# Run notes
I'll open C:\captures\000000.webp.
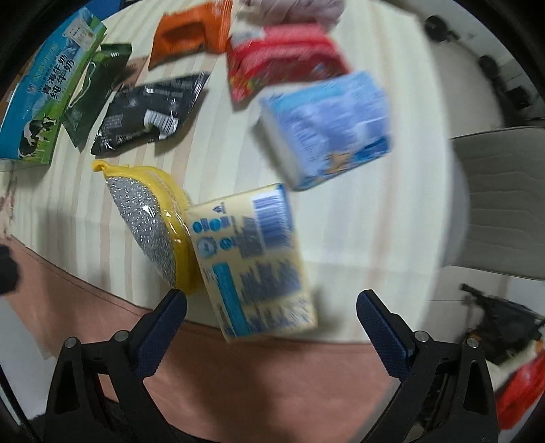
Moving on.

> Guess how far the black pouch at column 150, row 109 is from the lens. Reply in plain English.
Relative to the camera, the black pouch at column 150, row 109 sits at a depth of 13.2 cm.
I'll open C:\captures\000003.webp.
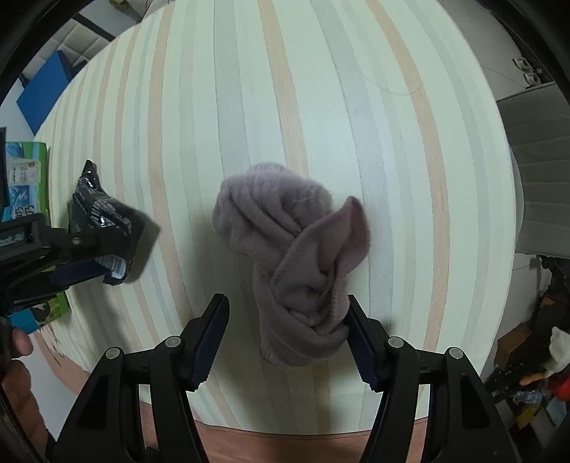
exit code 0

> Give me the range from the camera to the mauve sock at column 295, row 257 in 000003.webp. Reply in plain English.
The mauve sock at column 295, row 257 in 000003.webp is at a depth of 8.1 cm.
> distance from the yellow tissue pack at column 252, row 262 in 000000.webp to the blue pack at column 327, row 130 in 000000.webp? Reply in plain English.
The yellow tissue pack at column 252, row 262 in 000000.webp and the blue pack at column 327, row 130 in 000000.webp sit about 8.9 cm from each other.
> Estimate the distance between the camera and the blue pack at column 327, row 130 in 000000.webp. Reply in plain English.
The blue pack at column 327, row 130 in 000000.webp appears at a camera distance of 11.3 cm.
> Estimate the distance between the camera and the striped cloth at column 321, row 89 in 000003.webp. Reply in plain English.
The distance between the lens and the striped cloth at column 321, row 89 in 000003.webp is 8.1 cm.
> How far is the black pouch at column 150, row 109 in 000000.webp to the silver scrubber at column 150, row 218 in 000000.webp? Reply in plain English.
The direct distance between the black pouch at column 150, row 109 in 000000.webp and the silver scrubber at column 150, row 218 in 000000.webp works out to 9.5 cm.
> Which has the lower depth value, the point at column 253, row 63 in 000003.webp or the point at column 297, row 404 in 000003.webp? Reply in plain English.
Comparing the point at column 253, row 63 in 000003.webp and the point at column 297, row 404 in 000003.webp, the smaller distance from the camera belongs to the point at column 253, row 63 in 000003.webp.
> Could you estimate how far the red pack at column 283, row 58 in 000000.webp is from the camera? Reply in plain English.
From the lens, the red pack at column 283, row 58 in 000000.webp is about 11.7 cm away.
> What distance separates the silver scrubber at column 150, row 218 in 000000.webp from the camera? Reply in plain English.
Judging by eye, the silver scrubber at column 150, row 218 in 000000.webp is 12.3 cm from the camera.
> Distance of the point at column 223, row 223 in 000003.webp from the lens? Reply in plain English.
From the lens, the point at column 223, row 223 in 000003.webp is about 8.9 cm away.
